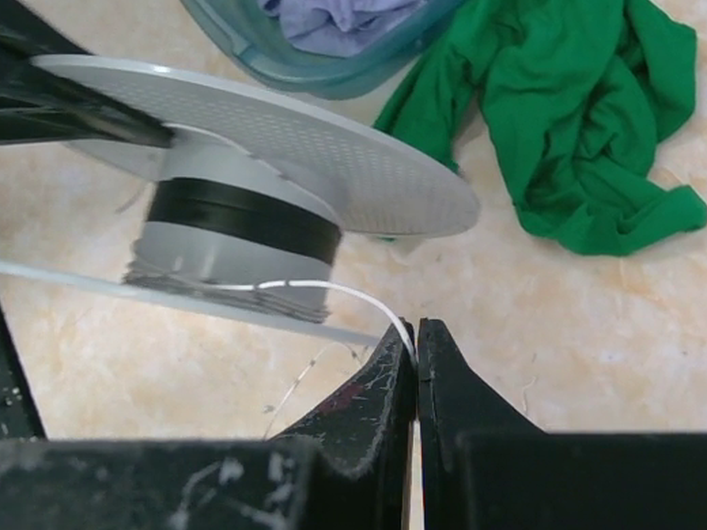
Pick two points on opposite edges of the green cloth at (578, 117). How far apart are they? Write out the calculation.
Actual size ≈ 19.6 cm
Edges: (516, 208), (655, 7)
Size in the image = √((655 - 516)² + (208 - 7)²) = 244 px
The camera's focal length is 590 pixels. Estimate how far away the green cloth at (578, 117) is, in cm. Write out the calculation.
Depth = focal length · actual size / size in the image = 590 · 19.6 / 244 = 47.4 cm
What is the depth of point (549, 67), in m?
0.441
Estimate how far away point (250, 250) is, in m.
0.219
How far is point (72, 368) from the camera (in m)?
0.471
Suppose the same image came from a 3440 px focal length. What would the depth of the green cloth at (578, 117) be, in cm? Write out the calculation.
Depth = focal length · actual size / size in the image = 3440 · 19.6 / 244 = 276.3 cm
